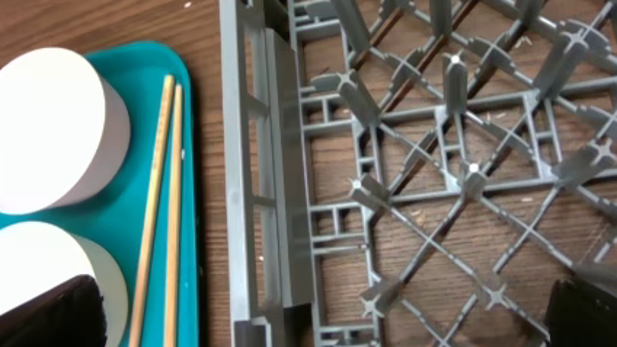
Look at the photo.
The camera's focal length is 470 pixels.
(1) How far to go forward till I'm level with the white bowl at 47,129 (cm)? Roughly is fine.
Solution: 26cm more.
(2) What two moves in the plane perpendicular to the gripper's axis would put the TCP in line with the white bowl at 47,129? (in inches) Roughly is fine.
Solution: Go 9in to the left and 3in down.
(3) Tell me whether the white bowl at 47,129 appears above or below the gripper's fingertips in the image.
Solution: In the image, the white bowl at 47,129 is above the gripper's fingertips.
